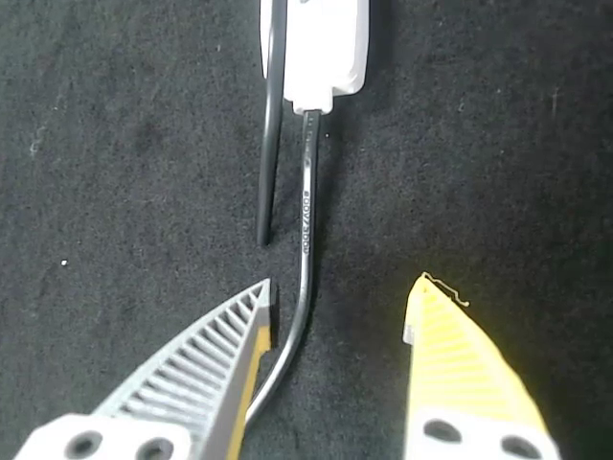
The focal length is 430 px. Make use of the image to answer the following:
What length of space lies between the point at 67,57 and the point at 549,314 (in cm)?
19.9

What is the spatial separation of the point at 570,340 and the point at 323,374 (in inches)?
2.74

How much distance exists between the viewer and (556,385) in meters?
0.12

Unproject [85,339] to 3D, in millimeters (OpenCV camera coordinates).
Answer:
(-81, 45, 170)

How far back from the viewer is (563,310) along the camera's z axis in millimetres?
117

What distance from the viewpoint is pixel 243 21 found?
15.5 centimetres

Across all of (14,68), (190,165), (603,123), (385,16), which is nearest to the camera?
(603,123)

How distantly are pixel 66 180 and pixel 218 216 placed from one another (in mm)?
72

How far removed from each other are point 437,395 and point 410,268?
0.05 meters

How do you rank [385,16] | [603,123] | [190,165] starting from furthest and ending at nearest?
1. [190,165]
2. [385,16]
3. [603,123]

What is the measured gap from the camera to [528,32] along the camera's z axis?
124 mm

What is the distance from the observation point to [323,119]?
0.14 metres

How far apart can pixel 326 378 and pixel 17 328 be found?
133mm

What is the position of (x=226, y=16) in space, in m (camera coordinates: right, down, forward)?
(-0.025, -0.075, 0.158)

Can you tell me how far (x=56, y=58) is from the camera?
0.605ft

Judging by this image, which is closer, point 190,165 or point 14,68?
point 190,165

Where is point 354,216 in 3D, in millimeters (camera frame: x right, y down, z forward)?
(19, -3, 137)

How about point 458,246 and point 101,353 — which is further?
point 101,353

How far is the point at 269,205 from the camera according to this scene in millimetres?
142

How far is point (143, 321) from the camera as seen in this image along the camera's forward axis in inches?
6.36

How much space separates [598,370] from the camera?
0.372 ft

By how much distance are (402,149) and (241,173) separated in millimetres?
55

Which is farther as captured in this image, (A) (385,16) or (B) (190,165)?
(B) (190,165)
